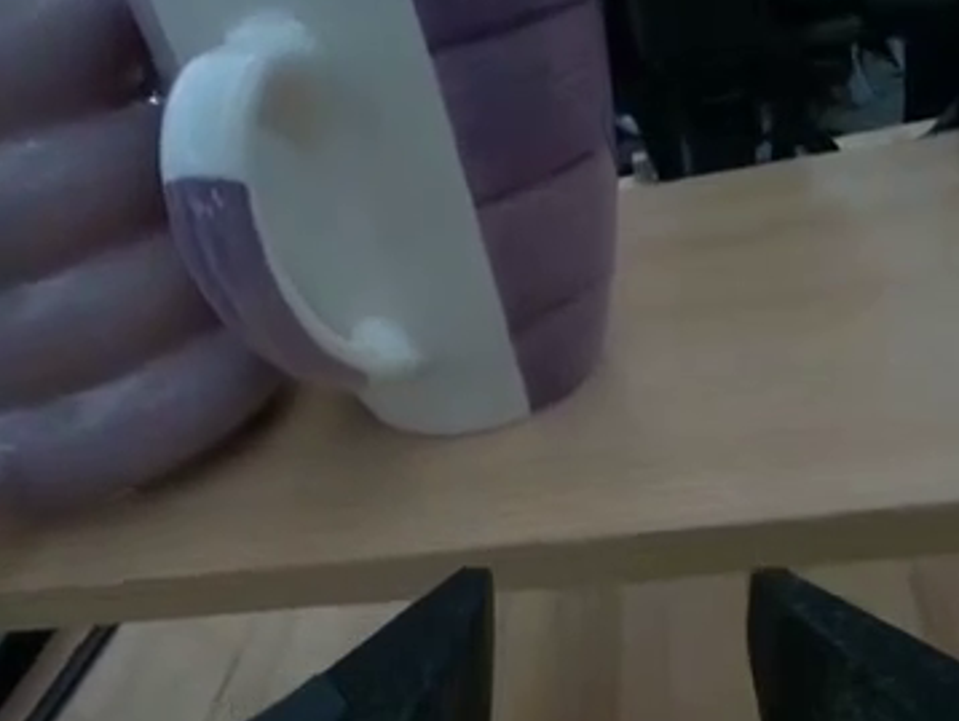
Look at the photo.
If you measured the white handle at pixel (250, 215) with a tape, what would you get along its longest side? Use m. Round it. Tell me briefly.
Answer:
In real life, the white handle at pixel (250, 215) is about 0.05 meters long.
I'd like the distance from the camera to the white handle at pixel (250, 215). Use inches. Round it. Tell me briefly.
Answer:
The estimated depth of the white handle at pixel (250, 215) from the camera is 5 inches.
